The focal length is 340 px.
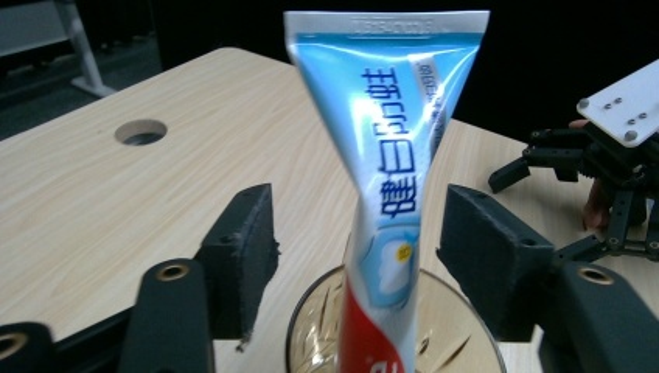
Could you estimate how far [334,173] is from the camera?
0.34m

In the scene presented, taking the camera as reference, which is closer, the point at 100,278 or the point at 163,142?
the point at 100,278

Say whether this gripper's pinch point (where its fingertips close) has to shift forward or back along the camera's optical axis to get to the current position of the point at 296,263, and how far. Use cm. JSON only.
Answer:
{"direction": "forward", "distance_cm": 14.2}

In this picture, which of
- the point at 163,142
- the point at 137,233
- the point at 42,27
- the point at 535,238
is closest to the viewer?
the point at 535,238

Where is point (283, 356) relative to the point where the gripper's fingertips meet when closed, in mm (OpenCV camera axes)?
(-38, 97, 93)

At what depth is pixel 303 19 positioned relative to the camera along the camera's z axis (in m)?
0.09

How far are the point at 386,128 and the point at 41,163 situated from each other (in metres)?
0.34

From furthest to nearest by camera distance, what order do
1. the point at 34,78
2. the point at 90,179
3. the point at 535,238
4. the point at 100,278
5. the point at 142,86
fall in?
the point at 34,78 > the point at 142,86 > the point at 90,179 > the point at 100,278 > the point at 535,238

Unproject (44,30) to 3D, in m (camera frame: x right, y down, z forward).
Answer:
(-1.184, -0.649, 1.391)

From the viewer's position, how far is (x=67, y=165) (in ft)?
0.99

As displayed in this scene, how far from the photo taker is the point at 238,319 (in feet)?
0.23

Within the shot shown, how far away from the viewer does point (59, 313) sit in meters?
0.21

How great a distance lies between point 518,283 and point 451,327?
0.07 meters

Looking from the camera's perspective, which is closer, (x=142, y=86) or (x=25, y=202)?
(x=25, y=202)

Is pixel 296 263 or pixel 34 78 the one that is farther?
pixel 34 78

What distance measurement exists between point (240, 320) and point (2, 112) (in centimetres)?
193.0

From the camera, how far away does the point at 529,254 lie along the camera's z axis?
0.227ft

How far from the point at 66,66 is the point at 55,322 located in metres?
2.09

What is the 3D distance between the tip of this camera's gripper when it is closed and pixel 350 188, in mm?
212

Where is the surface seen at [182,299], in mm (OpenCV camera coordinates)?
(-25, 19, 57)

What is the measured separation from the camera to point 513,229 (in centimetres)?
7.5

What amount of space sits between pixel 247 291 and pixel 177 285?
0.054 feet

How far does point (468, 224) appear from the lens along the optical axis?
8.9 centimetres

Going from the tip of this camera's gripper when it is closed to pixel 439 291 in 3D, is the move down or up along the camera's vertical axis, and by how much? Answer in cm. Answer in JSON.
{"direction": "down", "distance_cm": 3.6}

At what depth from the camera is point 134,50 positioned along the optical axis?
197.5cm

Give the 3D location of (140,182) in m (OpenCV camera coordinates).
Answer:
(-0.166, -0.004, 0.295)

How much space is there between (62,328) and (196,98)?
0.929ft
